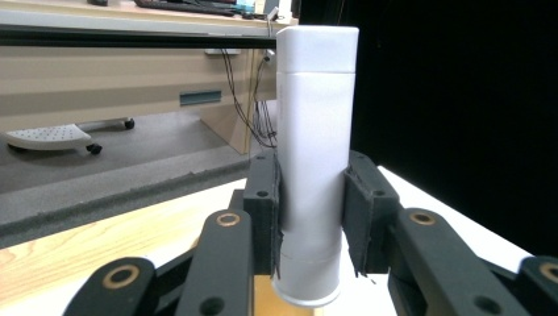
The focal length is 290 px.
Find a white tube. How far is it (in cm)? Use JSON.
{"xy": [316, 49], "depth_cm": 7.9}
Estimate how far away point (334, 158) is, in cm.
8.9
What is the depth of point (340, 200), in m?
0.094
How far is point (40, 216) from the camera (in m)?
1.095
